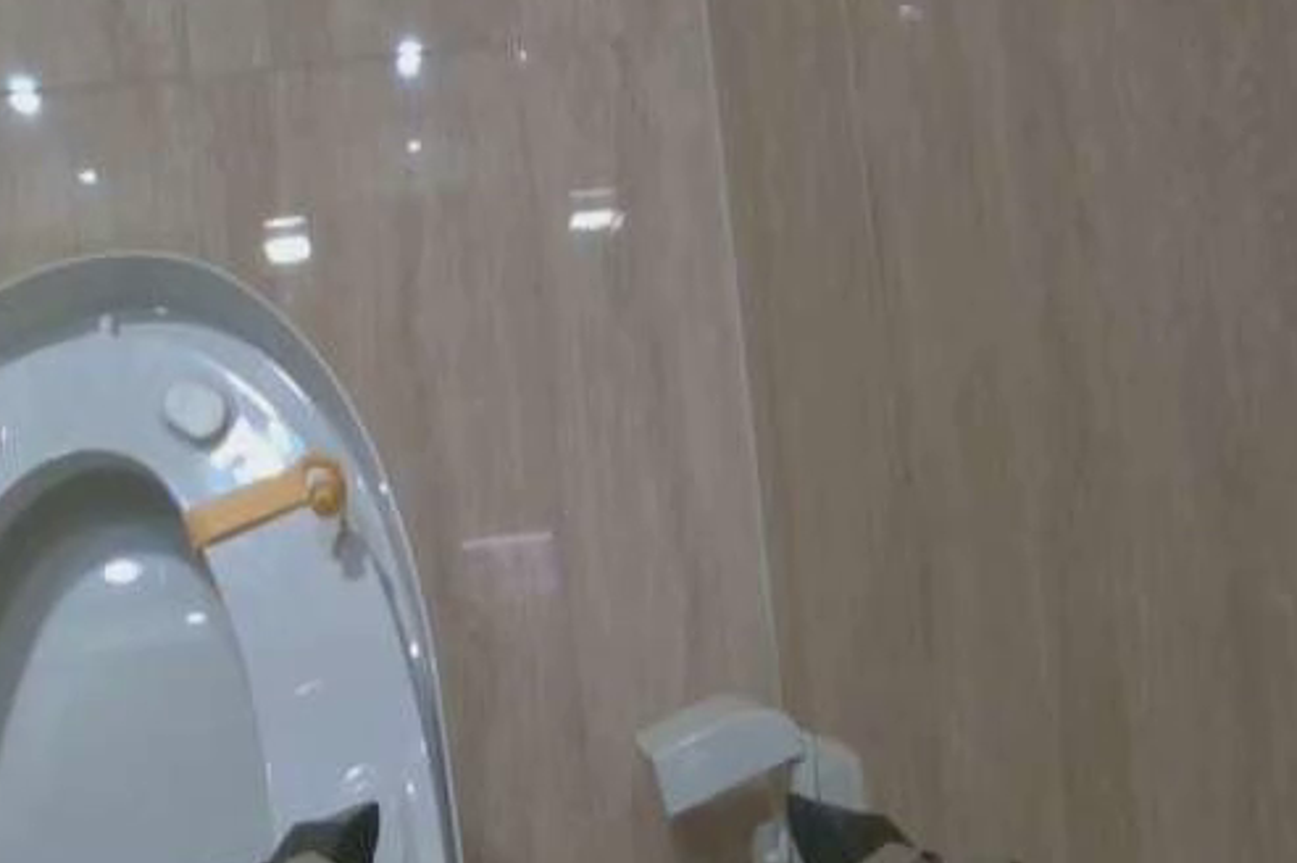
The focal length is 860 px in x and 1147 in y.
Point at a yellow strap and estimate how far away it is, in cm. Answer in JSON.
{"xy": [317, 485], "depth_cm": 44.9}
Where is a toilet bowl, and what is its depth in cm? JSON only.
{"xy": [30, 669], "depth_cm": 47.1}
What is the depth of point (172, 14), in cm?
76.2
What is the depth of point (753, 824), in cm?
72.0
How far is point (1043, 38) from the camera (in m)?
0.40
